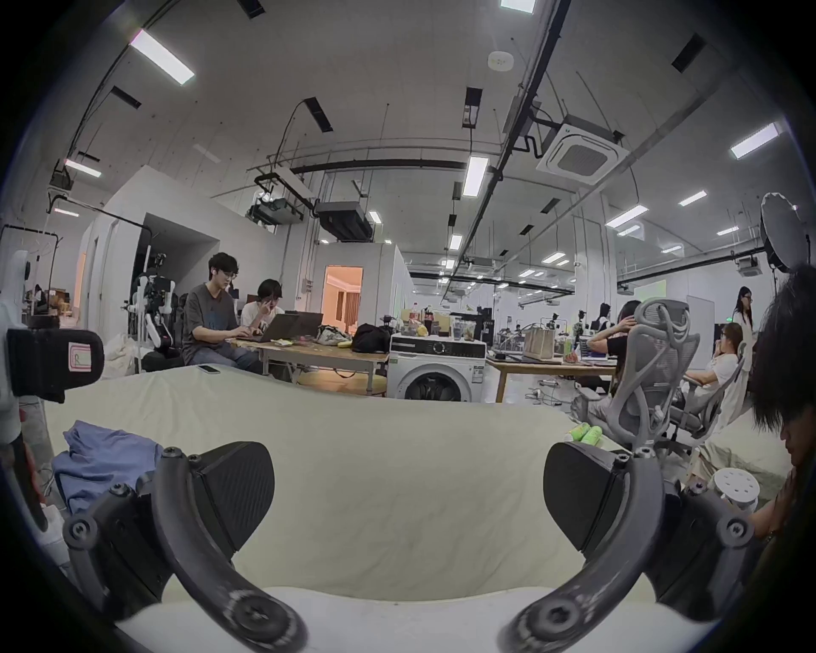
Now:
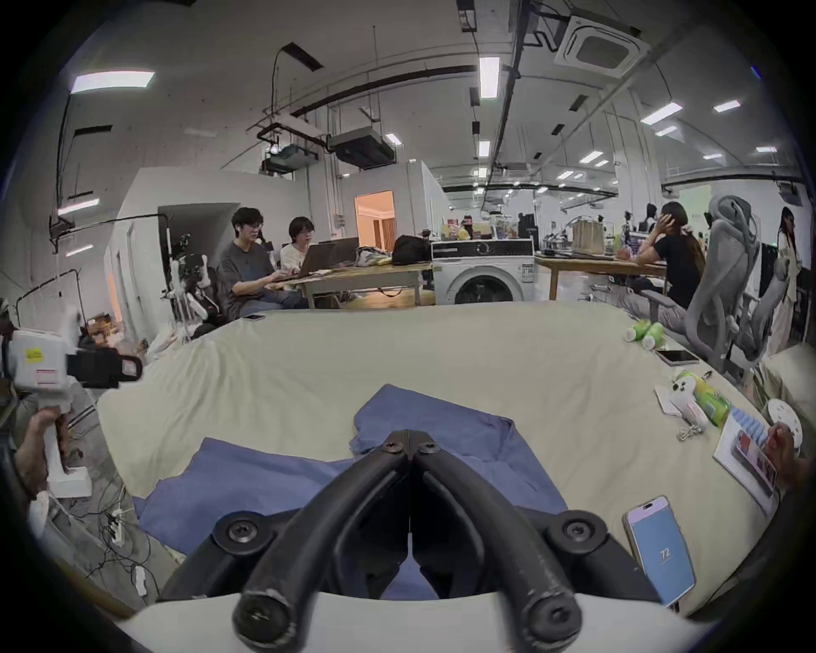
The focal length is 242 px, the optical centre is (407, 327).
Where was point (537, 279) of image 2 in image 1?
[487, 378]
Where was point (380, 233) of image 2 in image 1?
[342, 304]
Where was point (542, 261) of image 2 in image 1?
[493, 363]
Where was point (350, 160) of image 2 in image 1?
[331, 229]
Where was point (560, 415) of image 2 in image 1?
[492, 516]
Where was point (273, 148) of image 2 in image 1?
[265, 196]
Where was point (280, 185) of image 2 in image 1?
[261, 234]
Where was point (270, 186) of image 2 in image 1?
[251, 232]
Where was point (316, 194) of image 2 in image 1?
[292, 253]
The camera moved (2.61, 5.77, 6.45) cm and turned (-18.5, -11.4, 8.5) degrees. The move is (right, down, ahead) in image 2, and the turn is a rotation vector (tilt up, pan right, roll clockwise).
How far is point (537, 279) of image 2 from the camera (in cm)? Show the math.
In image 1: (487, 378)
Lens distortion: too large to triangulate
Estimated depth ≈ 126.8 cm
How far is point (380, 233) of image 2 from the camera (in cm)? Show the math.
In image 1: (342, 304)
Lens distortion: small
Corrected for the turn = (342, 304) rotated by (18.5, 11.4, -8.5) degrees = (380, 229)
Parallax in y = 229 - 233 = -4 px, too small to triangulate
Estimated depth ≈ 619.2 cm
